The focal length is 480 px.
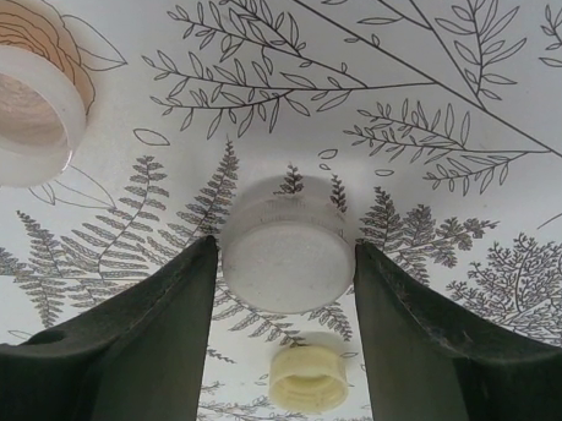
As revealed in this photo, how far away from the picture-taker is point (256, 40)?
108mm

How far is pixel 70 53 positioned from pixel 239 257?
0.07 meters

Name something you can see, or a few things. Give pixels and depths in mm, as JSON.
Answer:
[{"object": "translucent cap", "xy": [3, 114], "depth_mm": 120}, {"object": "white cap", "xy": [289, 255], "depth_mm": 137}]

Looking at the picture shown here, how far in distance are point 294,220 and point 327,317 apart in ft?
0.18

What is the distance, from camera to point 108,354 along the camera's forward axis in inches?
2.53

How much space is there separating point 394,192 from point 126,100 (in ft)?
0.25

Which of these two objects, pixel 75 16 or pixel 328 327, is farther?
pixel 328 327

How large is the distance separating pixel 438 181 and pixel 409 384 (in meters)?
0.07

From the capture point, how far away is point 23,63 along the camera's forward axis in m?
0.10

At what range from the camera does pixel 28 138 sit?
0.408 feet

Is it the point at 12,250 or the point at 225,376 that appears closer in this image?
the point at 12,250

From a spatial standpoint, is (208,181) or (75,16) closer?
(75,16)

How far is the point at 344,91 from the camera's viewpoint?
0.380 feet

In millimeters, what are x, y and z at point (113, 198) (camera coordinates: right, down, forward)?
(-48, -3, 138)

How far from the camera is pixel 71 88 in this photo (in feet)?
0.37

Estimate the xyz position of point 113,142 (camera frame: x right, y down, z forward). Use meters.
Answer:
(-0.044, -0.018, 0.126)

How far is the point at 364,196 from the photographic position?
0.452 ft

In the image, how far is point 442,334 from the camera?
7.7 cm
